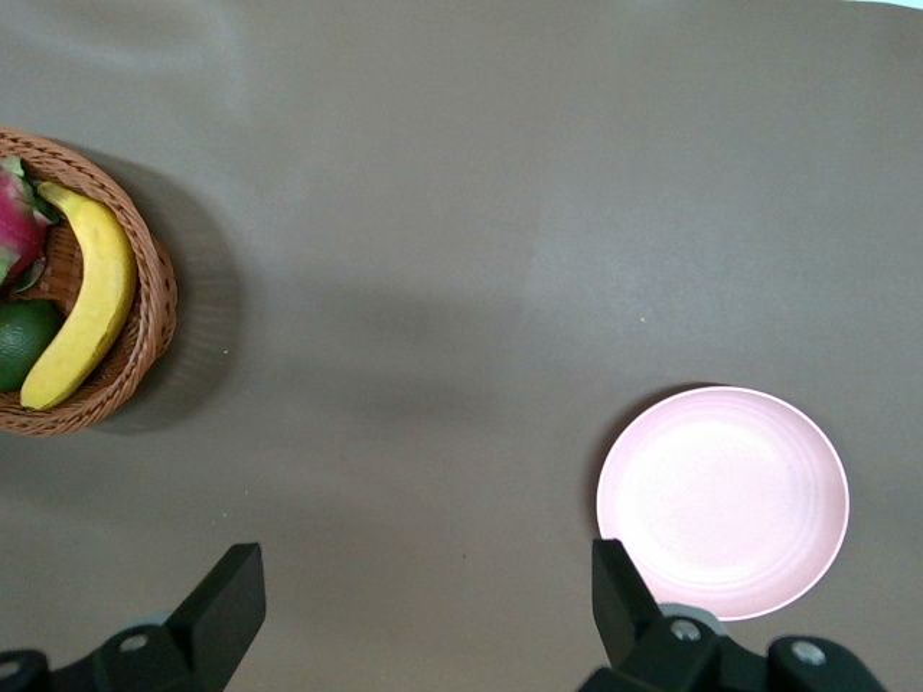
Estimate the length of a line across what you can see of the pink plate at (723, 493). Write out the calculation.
Physical size ≈ 19.5 cm
Opposite edges: (648, 410), (804, 591)
Apparent size = sqrt((804 - 648)^2 + (591 - 410)^2) = 239 px
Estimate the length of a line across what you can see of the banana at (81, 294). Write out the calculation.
Physical size ≈ 16.5 cm
Opposite edges: (74, 391), (90, 198)
Apparent size = sqrt((90 - 74)^2 + (391 - 198)^2) = 194 px
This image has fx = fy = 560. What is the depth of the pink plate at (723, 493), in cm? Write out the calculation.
Distance from the camera = focal length * physical size / apparent size = 560 * 19.5 / 239 = 45.7 cm
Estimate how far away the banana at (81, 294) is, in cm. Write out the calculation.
Distance from the camera = focal length * physical size / apparent size = 560 * 16.5 / 194 = 47.6 cm
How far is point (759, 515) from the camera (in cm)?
46.6
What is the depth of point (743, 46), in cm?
44.3
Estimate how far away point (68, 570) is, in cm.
55.7
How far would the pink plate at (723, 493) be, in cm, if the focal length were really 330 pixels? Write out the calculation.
Distance from the camera = focal length * physical size / apparent size = 330 * 19.5 / 239 = 26.9 cm
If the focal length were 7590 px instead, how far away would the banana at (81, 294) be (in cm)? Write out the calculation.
Distance from the camera = focal length * physical size / apparent size = 7590 * 16.5 / 194 = 645.5 cm
